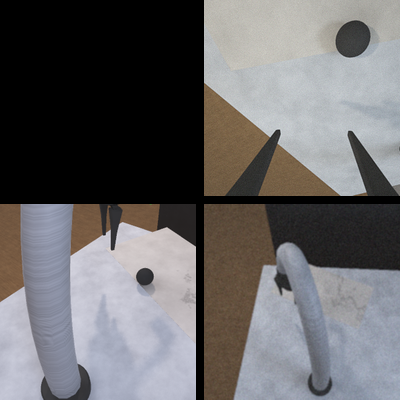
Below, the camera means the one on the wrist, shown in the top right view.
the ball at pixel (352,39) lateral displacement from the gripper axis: 5 cm right
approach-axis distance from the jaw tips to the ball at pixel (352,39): 6 cm
